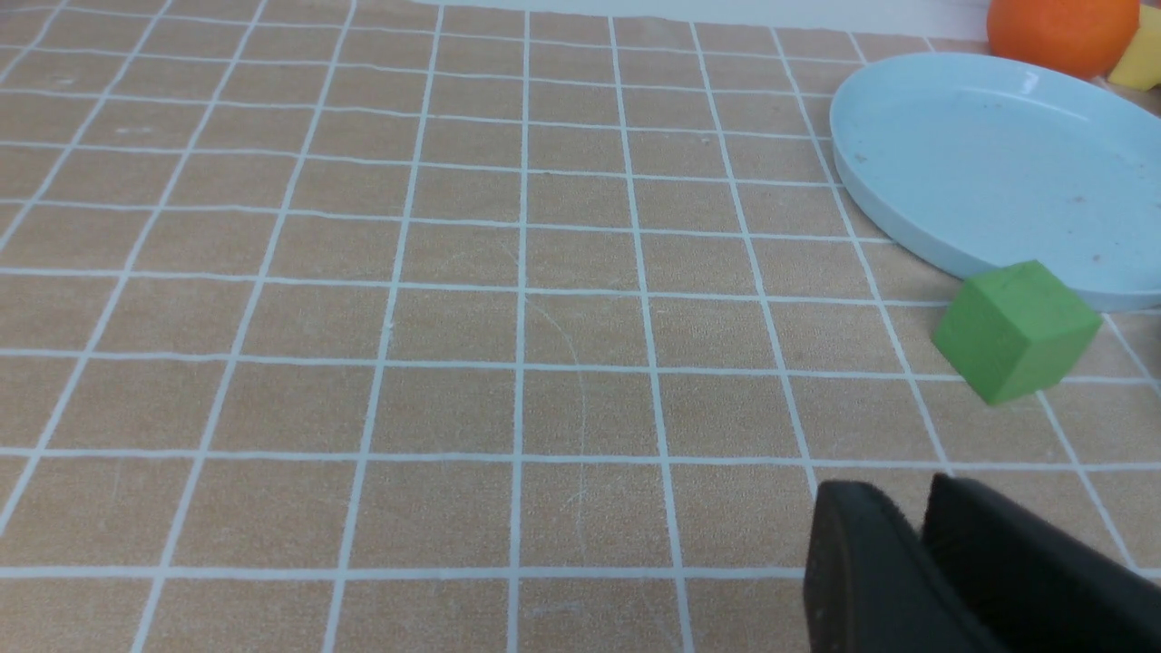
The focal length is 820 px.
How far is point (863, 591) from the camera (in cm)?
8.9
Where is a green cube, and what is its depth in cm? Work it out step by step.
Location: (1018, 329)
Edge pixels: (968, 381), (1058, 279)
Span in the image = sqrt((1058 - 968)^2 + (381 - 279)^2) = 136 px
Real span: about 4.5 cm
Distance from the camera = focal length * real span / span in the image = 820 * 4.5 / 136 = 27.1 cm
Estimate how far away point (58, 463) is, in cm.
23.3
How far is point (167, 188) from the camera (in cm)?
32.9
